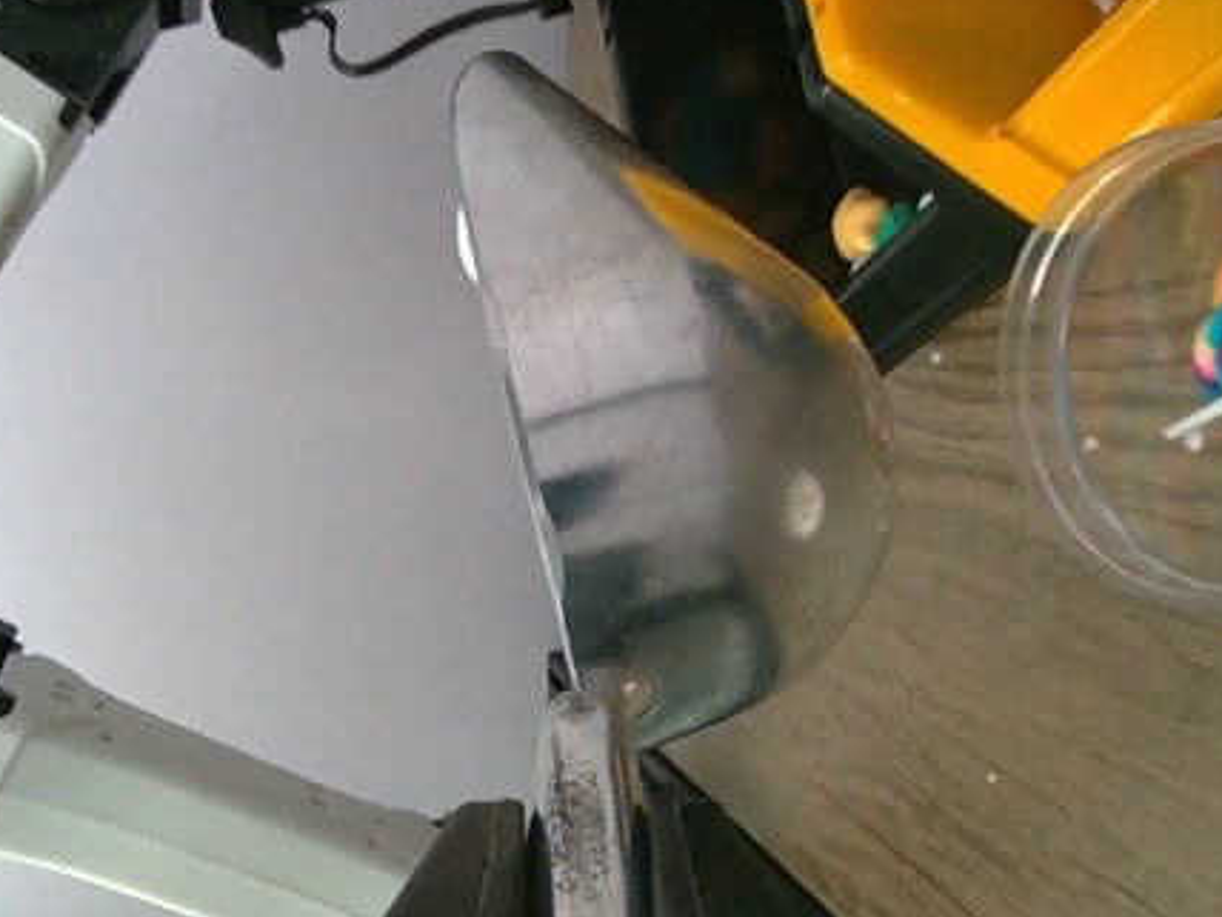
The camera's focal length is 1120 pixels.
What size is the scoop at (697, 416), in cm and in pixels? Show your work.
True span ≈ 5.8 cm
Edges: (626, 141), (768, 691)
Span in the image = √((768 - 626)² + (691 - 141)²) = 568 px
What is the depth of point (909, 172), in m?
0.262
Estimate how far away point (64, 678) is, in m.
0.407
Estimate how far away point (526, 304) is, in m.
0.104
